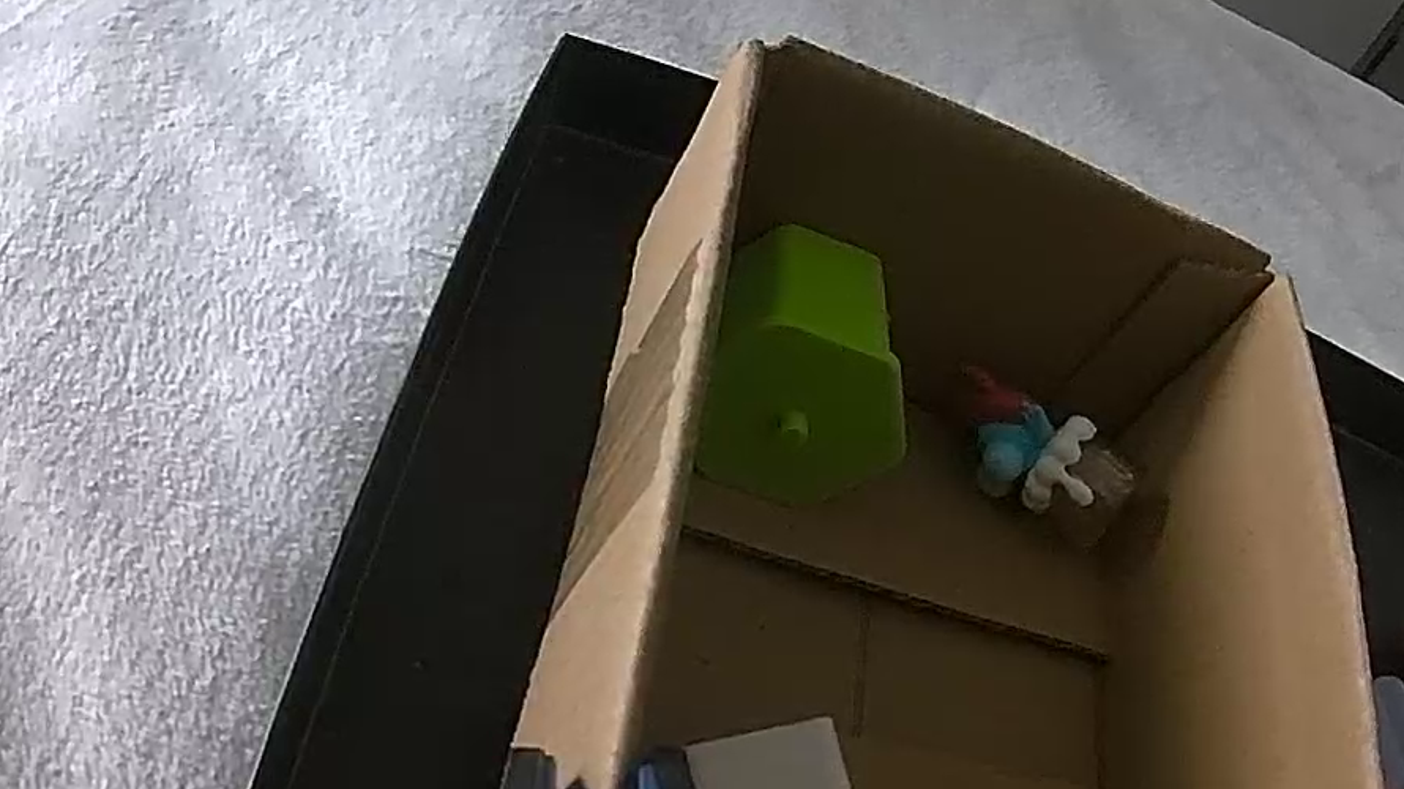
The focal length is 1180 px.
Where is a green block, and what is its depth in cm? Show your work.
Location: (803, 401)
Endpoints: (790, 502), (838, 240)
Apparent size = sqrt((838 - 790)**2 + (502 - 240)**2) = 266 px
Actual size ~ 6.6 cm
Depth = focal length * actual size / apparent size = 1180 * 6.6 / 266 = 29.3 cm
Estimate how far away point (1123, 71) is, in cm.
49.9
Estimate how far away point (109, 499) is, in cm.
25.9
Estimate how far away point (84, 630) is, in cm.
24.1
